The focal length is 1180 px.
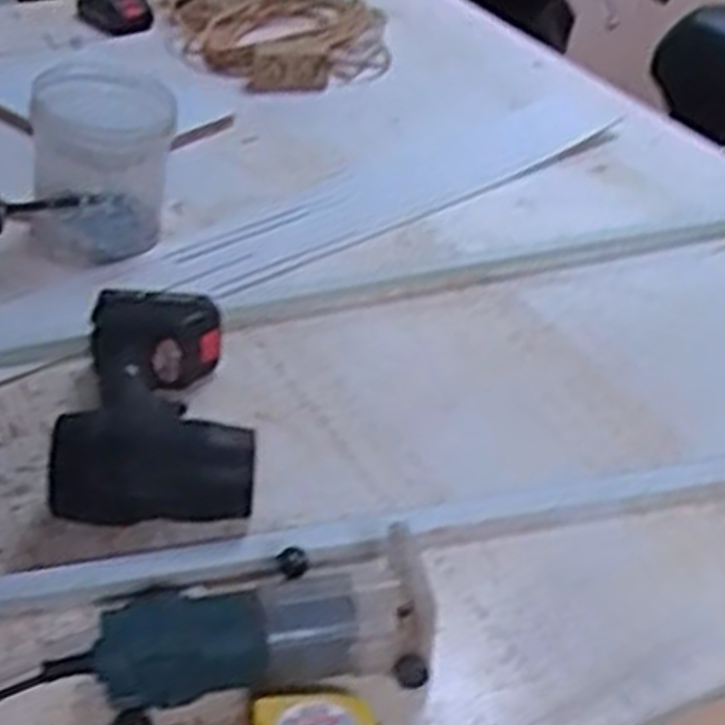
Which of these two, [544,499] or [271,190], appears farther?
[271,190]

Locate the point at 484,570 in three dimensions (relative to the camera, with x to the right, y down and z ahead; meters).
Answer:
(0.096, 0.164, 0.927)

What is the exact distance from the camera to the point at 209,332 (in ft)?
3.628

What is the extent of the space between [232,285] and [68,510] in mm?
417

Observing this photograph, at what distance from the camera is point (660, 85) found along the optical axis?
103.17 inches

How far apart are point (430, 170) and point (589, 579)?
0.786 meters

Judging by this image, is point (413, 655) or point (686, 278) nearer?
point (413, 655)

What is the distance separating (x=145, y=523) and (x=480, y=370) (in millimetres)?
384

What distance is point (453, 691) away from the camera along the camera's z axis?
32.30 inches

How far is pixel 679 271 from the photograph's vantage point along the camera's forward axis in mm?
1365

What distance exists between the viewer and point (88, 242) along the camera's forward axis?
1306 mm

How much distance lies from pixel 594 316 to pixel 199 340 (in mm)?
438

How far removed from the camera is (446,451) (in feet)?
3.405

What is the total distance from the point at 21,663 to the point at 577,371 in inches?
23.55

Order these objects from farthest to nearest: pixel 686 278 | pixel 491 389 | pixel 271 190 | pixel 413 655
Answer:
1. pixel 271 190
2. pixel 686 278
3. pixel 491 389
4. pixel 413 655

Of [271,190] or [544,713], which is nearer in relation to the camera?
[544,713]

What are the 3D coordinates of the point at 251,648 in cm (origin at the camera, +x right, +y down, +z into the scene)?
(-7.2, 18.5, 76.3)

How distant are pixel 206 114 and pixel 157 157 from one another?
0.342 metres

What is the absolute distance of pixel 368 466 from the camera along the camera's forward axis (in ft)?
3.305

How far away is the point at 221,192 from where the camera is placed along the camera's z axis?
1489mm

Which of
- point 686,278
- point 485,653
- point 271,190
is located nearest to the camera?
point 485,653

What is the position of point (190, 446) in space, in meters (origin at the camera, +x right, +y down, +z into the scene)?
(-0.134, 0.065, 0.921)

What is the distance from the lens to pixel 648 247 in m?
1.417
